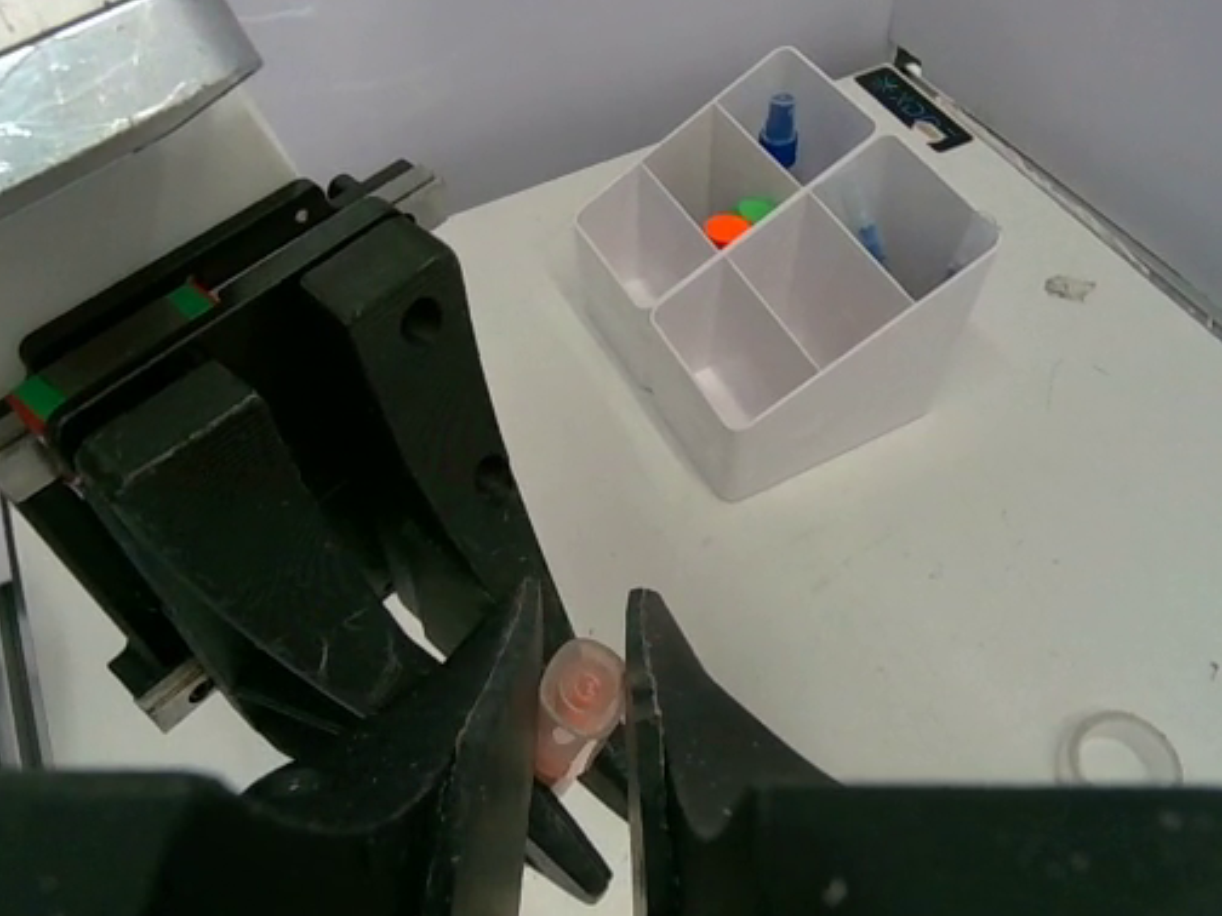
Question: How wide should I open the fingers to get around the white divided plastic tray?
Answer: 18.6 cm

